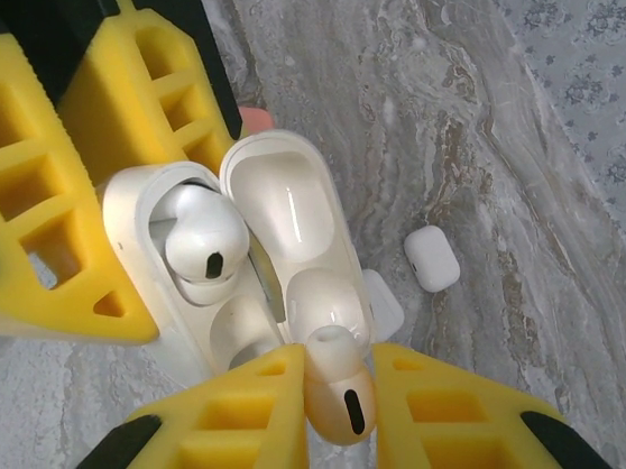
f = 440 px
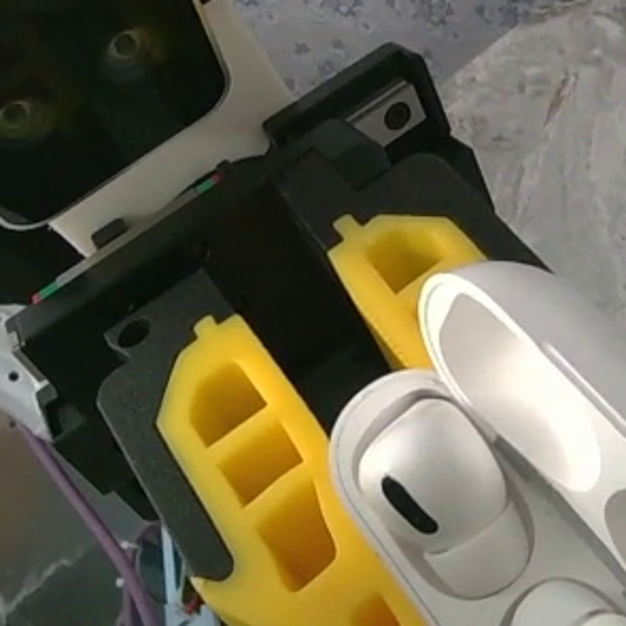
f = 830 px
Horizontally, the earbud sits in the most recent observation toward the right.
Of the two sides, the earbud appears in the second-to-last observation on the left.
